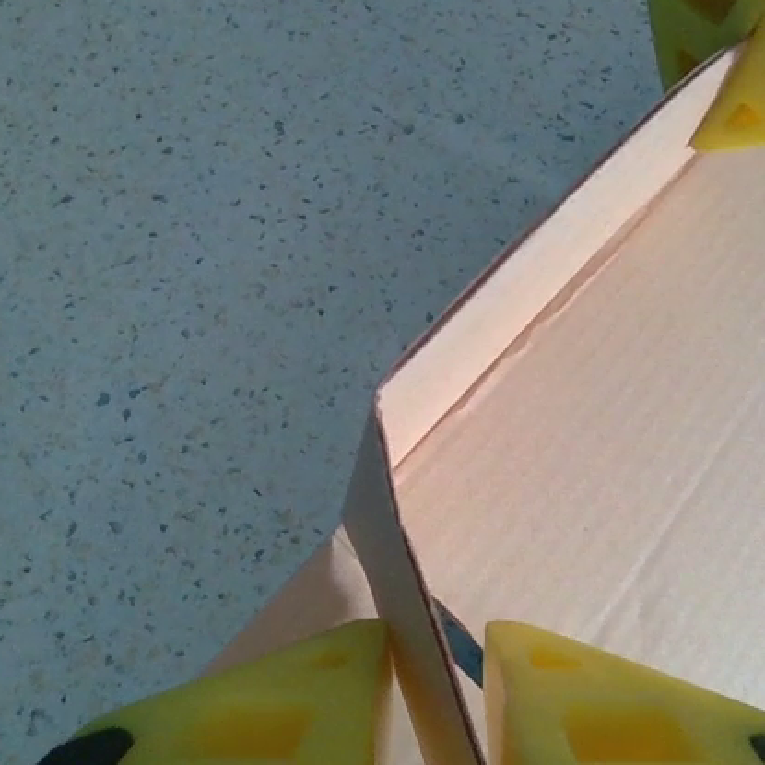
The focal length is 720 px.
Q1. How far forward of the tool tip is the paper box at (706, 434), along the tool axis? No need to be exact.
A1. 4 in

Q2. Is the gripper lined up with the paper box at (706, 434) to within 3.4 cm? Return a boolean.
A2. false

